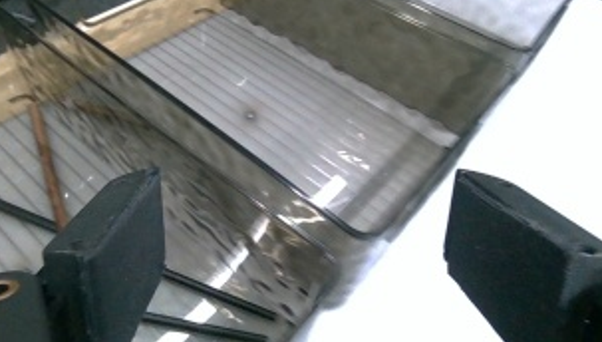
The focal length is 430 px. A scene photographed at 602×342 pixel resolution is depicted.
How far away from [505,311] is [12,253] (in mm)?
233

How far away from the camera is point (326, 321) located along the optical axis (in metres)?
0.221

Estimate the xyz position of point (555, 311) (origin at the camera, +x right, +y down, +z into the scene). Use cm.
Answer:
(4.0, 2.2, 7.2)

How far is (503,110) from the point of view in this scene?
1.138 feet

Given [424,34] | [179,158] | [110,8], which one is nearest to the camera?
[179,158]

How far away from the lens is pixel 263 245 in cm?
19.0

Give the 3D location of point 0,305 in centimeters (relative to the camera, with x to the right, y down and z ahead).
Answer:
(-4.1, 1.8, 5.5)

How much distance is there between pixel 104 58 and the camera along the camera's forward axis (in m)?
0.219

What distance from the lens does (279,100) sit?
319 millimetres

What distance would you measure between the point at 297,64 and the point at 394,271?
0.183 m

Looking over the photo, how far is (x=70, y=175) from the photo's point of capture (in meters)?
0.251

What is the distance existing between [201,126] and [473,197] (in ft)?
0.444

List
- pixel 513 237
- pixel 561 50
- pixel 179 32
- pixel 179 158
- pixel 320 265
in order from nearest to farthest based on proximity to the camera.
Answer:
pixel 513 237
pixel 320 265
pixel 179 158
pixel 179 32
pixel 561 50

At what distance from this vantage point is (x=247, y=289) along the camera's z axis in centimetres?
22.2

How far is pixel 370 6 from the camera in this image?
0.285 meters

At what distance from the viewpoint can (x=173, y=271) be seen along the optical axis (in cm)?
22.1

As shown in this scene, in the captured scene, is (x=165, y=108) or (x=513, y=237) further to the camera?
(x=165, y=108)

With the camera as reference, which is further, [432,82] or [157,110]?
[432,82]

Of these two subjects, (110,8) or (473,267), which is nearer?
(473,267)

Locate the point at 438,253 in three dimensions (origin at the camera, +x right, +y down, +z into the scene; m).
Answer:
(0.079, 0.048, 0.256)

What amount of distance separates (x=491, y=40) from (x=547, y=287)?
0.222m

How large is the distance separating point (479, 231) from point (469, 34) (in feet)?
0.684
